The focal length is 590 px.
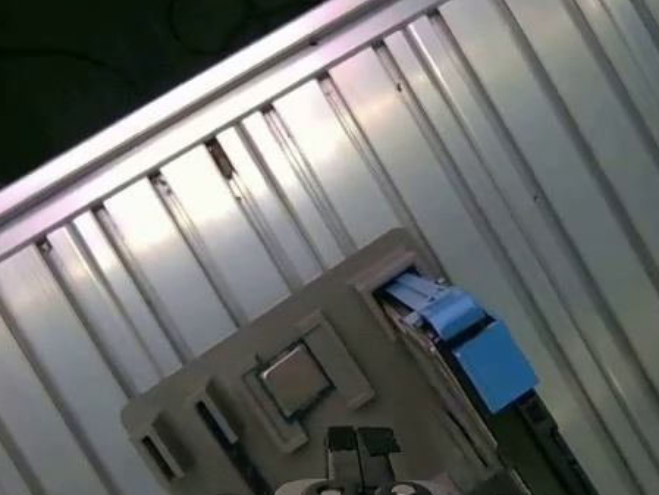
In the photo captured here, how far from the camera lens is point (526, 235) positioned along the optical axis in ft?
1.214

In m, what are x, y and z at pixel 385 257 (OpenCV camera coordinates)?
(0.033, 0.006, 0.352)

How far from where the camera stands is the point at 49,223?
35.1 cm

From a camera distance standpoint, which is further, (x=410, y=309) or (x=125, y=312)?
(x=125, y=312)

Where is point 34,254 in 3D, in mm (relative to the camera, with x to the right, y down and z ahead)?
(-180, 4, 350)

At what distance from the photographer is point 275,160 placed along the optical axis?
0.357 m

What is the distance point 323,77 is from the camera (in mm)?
362

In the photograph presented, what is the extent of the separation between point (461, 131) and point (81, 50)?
1.026 meters

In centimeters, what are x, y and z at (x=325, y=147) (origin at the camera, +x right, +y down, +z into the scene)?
(-0.3, -6.2, 35.9)

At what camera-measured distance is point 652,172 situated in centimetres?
37.1

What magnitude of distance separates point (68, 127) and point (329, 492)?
119.7 cm

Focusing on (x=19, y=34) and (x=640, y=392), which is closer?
(x=640, y=392)

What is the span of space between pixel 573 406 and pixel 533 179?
0.145 m

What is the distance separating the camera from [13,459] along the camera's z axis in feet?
1.162

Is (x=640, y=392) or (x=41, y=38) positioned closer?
(x=640, y=392)

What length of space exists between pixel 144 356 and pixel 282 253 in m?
0.105

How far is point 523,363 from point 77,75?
116.9cm

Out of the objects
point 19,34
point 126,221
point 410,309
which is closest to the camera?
point 410,309

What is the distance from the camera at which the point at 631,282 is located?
37.2 cm

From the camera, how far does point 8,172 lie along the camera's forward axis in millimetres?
1149

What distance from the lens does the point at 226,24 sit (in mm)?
1163

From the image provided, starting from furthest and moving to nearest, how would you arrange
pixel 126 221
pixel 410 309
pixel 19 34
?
pixel 19 34, pixel 126 221, pixel 410 309

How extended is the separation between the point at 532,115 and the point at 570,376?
168 millimetres
